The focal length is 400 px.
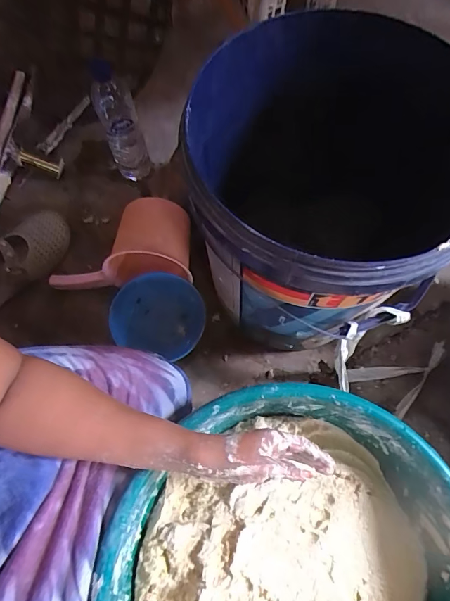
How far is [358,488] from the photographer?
20.88 inches

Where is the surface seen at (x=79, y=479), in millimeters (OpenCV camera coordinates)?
(-159, 196, 436)

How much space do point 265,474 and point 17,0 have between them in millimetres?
925

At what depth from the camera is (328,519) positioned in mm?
517

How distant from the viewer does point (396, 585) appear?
50.6 centimetres

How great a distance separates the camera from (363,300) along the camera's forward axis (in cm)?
41.8

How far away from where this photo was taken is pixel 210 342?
688mm

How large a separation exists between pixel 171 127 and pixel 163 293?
1.466 ft

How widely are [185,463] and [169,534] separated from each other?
153 mm

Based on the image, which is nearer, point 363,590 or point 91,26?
point 363,590

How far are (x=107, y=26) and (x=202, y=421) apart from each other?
0.781 metres

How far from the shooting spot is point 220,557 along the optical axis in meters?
0.487

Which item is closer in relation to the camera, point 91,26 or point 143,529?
point 143,529

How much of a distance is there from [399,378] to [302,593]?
0.358 m

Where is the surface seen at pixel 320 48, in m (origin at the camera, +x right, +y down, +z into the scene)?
(0.107, -0.281, 0.446)

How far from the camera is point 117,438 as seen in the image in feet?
1.347

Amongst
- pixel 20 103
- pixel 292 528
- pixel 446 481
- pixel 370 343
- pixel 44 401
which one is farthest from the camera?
pixel 20 103

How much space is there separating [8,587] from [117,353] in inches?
10.49

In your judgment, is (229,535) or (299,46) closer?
(299,46)

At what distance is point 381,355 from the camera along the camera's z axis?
0.694 m

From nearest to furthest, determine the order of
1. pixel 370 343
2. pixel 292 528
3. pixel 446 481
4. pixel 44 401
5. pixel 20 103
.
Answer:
1. pixel 44 401
2. pixel 446 481
3. pixel 292 528
4. pixel 370 343
5. pixel 20 103

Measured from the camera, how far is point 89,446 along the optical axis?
41.0 cm

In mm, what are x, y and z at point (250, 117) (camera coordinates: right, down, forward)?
(34, -239, 523)
